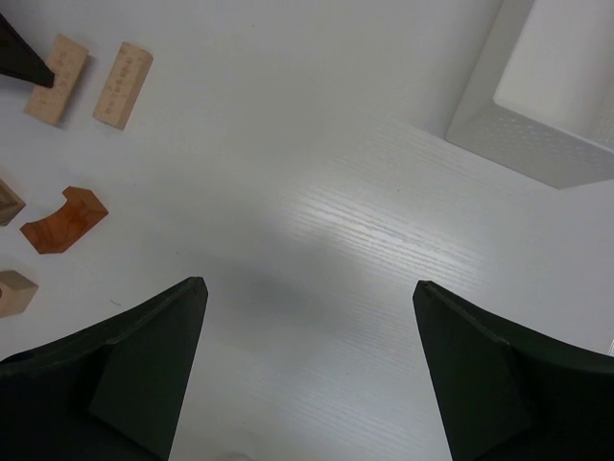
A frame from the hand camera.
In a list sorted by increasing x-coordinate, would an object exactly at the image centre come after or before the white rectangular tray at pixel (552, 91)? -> before
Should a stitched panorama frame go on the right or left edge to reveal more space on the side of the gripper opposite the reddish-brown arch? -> right
